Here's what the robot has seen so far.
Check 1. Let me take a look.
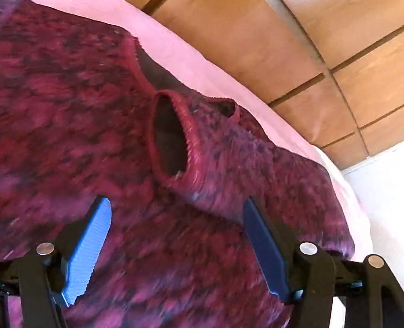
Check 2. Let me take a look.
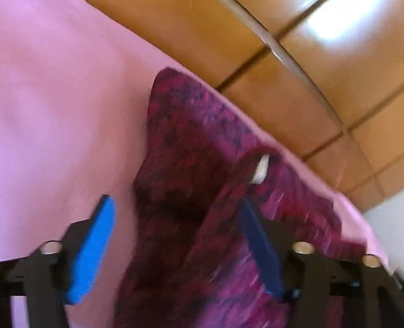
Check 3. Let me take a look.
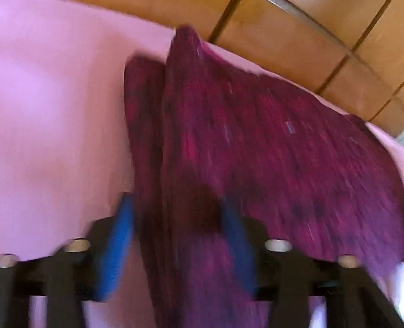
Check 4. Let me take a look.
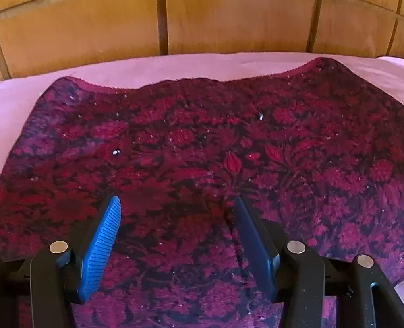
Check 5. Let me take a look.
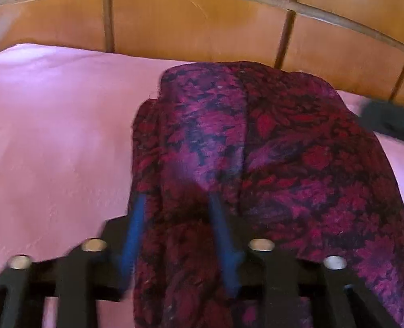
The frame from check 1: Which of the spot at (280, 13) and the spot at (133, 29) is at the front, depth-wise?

The spot at (133, 29) is nearer.

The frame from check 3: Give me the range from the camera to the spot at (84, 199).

Maybe 145 mm.

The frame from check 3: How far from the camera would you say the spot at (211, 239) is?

Maybe 123 mm.

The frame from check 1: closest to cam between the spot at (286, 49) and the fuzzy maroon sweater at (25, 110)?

Pretty sure it's the fuzzy maroon sweater at (25, 110).

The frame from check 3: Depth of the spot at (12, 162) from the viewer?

I'd estimate 129 mm.

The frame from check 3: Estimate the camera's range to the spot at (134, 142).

Roughly 169 mm from the viewpoint.

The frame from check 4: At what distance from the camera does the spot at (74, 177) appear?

The camera is 145 mm from the spot at (74, 177).

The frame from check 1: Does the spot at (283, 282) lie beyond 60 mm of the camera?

Yes

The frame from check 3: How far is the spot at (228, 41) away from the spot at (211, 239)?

About 468 mm.

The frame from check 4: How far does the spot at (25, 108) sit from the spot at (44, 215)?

Somewhere around 269 mm.

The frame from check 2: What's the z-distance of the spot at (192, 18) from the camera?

About 407 mm from the camera.

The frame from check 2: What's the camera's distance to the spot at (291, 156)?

It's roughly 639 mm from the lens.

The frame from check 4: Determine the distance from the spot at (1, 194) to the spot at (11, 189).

Straight line: 8 mm.

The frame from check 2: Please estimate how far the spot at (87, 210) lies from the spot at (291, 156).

Straight line: 569 mm.

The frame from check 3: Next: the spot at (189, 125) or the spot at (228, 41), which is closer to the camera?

The spot at (189, 125) is closer.

